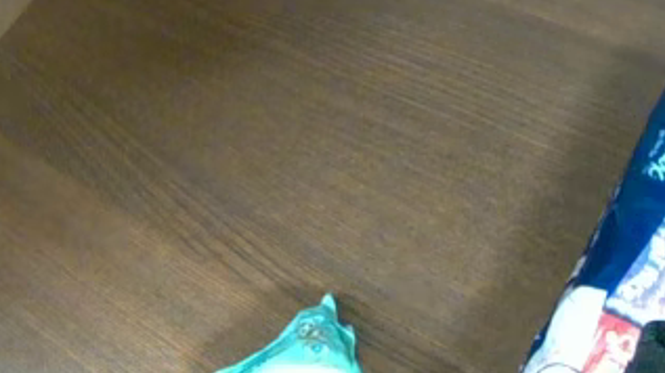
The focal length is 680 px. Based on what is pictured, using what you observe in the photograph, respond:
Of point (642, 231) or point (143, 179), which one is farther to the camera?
point (143, 179)

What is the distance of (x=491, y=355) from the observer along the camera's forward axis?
41.0 centimetres

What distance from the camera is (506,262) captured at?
0.431 meters

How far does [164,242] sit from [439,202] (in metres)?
0.193

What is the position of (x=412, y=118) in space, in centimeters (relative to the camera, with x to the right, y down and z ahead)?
(5.6, -4.9, 48.6)

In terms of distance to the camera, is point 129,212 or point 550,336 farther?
point 129,212

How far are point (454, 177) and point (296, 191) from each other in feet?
0.354

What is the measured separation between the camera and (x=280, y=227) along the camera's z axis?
470mm

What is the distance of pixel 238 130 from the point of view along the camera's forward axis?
1.673ft

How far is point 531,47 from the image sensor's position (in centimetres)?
49.3

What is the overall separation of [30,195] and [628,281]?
420 mm

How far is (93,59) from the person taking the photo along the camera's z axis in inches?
22.42

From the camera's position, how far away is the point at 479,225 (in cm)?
44.4

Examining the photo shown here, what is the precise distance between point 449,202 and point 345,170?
0.075m

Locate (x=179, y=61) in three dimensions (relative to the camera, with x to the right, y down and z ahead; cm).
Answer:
(-12.7, -10.3, 55.0)

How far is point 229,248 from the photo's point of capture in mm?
470

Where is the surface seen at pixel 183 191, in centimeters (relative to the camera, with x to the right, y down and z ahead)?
(-10.9, 0.3, 49.6)

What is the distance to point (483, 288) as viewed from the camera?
428 mm

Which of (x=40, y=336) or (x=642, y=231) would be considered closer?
(x=642, y=231)

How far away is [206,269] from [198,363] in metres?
0.062

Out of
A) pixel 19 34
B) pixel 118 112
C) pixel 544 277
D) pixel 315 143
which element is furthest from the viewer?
pixel 19 34

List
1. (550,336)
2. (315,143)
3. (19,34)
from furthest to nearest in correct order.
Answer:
(19,34) → (315,143) → (550,336)

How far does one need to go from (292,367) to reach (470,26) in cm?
28.5
